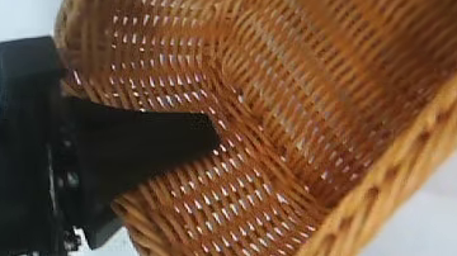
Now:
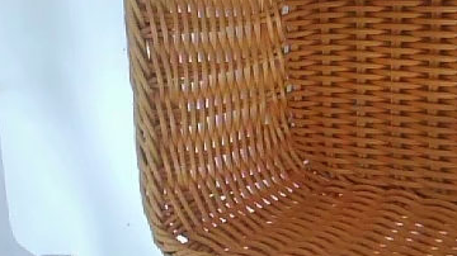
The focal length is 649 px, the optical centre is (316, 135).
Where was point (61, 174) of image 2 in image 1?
hidden
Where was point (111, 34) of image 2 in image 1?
hidden
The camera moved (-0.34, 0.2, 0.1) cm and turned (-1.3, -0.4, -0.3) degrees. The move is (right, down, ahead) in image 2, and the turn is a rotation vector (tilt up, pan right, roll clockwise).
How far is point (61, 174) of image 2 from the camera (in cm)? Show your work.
Match in image 1: hidden, so can't triangulate
Estimated depth ≈ 61.0 cm
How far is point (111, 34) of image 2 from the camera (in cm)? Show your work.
Match in image 1: hidden, so can't triangulate
Estimated depth ≈ 51.0 cm
